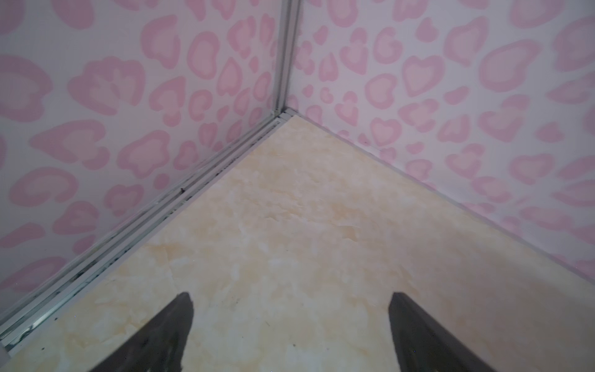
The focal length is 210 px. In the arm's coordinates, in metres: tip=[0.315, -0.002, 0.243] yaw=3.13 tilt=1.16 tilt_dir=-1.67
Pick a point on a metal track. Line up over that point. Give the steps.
Metal track: at (180, 206)
Going straight down, the gripper lands at: (259, 342)
Error right in the picture ~ -0.156 m
Error up in the picture ~ 0.181 m
Picture right, in the arm's axes = (cos(yaw), sin(yaw)) = (cos(3.13), sin(3.13)) = (-1.000, 0.012)
Picture up, in the arm's axes = (-sin(yaw), cos(yaw)) = (-0.012, -1.000)
Move = error right * picture right + error up * picture up = -0.156 * (-1.000, 0.012) + 0.181 * (-0.012, -1.000) = (0.154, -0.183) m
Goal = tip + move = (0.315, -0.002) + (0.154, -0.183) = (0.469, -0.185) m
Distance to move = sqrt(0.154**2 + (-0.183)**2) = 0.239 m
Lined up before moving (within 0.02 m)? 0.239 >= 0.02, so no
